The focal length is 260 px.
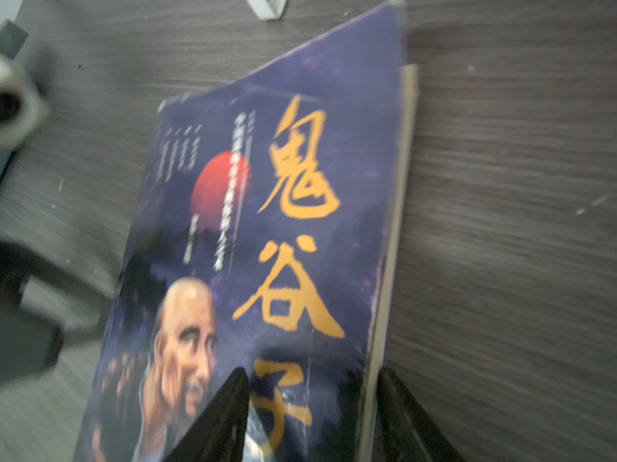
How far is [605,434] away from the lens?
72 mm

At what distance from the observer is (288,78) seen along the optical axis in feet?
0.384

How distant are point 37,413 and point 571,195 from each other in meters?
0.315

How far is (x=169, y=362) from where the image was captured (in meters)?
0.119

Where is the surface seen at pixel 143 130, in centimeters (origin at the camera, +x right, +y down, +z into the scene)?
(-11.5, -6.6, 18.3)

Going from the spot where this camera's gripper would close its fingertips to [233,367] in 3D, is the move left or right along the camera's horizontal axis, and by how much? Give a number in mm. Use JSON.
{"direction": "left", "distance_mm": 30}

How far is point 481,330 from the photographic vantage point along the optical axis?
0.286 ft

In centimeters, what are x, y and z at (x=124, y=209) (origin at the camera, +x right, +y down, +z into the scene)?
(-12.3, -1.4, 17.7)

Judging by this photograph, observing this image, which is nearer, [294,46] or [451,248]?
[451,248]

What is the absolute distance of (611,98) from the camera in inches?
3.32

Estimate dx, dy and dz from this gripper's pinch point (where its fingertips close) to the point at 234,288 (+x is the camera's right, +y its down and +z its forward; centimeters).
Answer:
(-3.2, -2.9, 1.6)

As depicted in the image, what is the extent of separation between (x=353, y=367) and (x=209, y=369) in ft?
0.205

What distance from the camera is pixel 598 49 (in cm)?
8.8

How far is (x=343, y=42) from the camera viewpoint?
0.351ft

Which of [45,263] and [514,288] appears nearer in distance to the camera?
[514,288]

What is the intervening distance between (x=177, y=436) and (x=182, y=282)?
0.061 m

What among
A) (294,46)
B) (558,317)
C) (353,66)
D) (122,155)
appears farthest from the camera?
(122,155)

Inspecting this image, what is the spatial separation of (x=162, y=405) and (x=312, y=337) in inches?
3.24

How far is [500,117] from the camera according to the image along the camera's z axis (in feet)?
0.316

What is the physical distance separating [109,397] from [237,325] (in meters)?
0.091

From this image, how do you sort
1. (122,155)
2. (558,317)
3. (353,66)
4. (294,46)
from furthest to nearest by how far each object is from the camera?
(122,155) > (294,46) > (353,66) > (558,317)

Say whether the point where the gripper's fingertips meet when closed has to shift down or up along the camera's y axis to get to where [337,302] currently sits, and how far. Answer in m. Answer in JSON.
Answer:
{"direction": "up", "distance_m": 0.028}

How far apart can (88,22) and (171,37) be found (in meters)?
0.134

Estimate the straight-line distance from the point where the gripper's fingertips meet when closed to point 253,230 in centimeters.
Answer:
5.9

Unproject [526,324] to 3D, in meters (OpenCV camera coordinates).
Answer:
(0.071, 0.029, 0.083)

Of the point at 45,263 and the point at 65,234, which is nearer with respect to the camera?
the point at 45,263

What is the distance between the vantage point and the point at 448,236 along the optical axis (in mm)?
96
